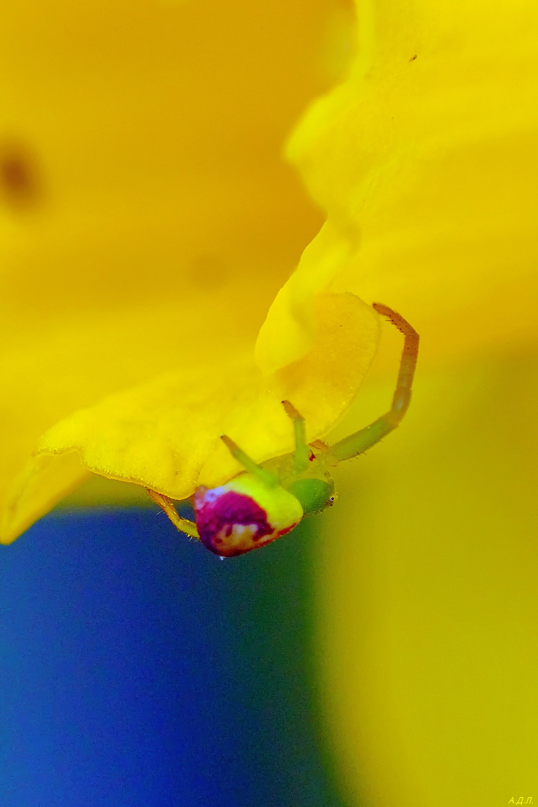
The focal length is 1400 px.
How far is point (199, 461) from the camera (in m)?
0.05
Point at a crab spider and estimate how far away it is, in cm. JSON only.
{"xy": [286, 475], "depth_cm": 6.0}
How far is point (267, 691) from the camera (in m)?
0.07
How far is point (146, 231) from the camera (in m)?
0.06
